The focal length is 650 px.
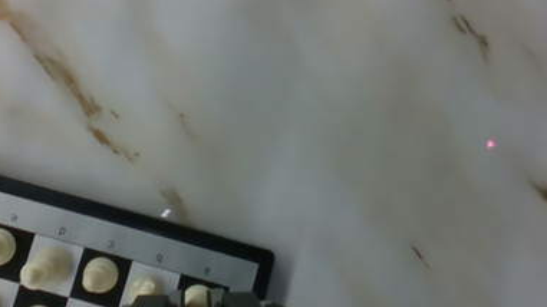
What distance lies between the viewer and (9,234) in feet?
0.908

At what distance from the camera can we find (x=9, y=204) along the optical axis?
0.921 ft

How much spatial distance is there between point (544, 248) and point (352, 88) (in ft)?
0.385

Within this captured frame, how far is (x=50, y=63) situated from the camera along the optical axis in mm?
299

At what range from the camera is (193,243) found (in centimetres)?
29.1

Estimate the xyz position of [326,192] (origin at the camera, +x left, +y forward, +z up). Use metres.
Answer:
(-0.025, 0.313, -0.019)

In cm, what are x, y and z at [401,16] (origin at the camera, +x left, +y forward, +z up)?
(-6.2, 32.1, 6.7)

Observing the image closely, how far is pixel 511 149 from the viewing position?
325 mm

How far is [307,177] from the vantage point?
312 millimetres

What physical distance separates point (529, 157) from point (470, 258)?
0.186ft

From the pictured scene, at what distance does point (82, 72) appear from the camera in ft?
0.987

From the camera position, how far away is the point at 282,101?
31.2 centimetres

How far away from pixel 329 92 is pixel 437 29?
6.1cm

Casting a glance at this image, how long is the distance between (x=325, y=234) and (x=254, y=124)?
0.203 feet

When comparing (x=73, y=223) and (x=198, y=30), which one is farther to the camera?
(x=198, y=30)

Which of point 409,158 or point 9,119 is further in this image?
point 409,158

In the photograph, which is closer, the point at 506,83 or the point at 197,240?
the point at 197,240

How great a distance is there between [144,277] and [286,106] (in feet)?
0.340

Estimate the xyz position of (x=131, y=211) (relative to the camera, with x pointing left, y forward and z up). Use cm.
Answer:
(6.6, 30.0, -2.7)

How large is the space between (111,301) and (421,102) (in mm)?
172

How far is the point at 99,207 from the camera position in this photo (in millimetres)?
287
